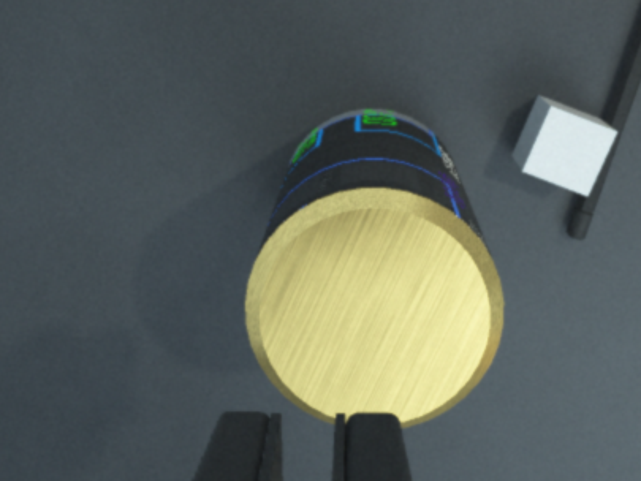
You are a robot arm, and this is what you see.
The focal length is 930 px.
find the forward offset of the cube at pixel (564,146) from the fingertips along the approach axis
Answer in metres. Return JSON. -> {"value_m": 0.164}
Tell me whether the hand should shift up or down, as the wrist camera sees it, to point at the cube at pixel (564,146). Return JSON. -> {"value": "up"}
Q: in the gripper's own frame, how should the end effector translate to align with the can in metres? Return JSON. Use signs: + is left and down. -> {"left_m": -0.012, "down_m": -0.009}
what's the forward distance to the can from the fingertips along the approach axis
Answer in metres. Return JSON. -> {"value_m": 0.067}
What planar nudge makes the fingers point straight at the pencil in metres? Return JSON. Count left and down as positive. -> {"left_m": -0.105, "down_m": -0.040}
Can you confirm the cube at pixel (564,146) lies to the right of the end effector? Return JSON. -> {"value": true}
